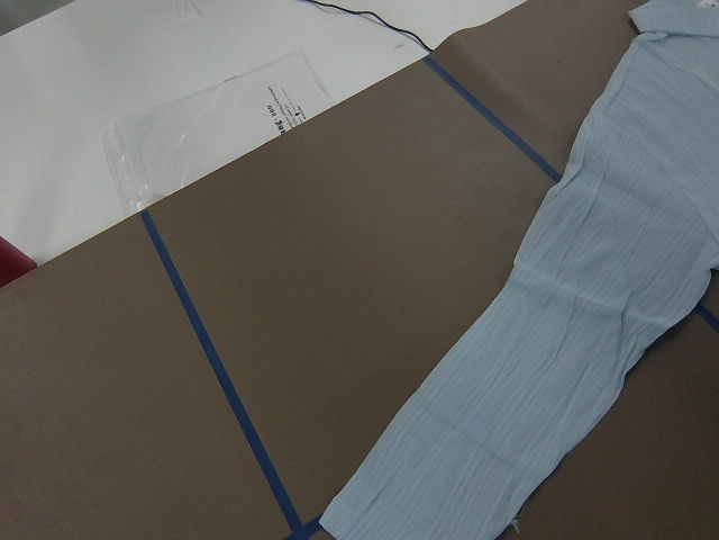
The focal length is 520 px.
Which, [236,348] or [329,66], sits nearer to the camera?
[236,348]

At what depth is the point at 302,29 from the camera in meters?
0.893

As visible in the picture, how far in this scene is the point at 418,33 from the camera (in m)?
0.853

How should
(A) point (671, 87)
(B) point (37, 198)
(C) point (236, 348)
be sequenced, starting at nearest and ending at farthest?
(C) point (236, 348) < (A) point (671, 87) < (B) point (37, 198)

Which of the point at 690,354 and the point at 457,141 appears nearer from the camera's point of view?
the point at 690,354

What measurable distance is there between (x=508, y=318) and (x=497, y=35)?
1.303 feet

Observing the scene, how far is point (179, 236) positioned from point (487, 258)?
0.339 m

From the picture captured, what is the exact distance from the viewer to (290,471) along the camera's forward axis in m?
0.453

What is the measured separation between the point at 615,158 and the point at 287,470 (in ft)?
1.510

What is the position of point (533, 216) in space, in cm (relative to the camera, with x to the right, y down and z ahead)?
(17.9, -5.8, 54.1)

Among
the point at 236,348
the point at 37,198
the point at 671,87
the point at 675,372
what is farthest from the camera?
the point at 37,198

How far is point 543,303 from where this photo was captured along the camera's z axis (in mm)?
494

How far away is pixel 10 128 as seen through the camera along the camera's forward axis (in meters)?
0.869

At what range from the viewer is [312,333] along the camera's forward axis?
512mm

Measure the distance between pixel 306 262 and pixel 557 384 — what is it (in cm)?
27.1

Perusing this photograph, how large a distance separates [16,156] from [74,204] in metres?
0.170

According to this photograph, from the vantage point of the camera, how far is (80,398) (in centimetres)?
51.1

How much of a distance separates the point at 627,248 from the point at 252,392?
1.270ft

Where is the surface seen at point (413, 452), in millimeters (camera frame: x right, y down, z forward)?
(46, 153, 446)

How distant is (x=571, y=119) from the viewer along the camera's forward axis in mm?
595

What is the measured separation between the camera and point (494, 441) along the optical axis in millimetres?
442

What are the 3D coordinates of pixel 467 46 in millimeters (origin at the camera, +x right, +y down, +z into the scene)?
(138, -289, 667)

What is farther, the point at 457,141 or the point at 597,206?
the point at 457,141
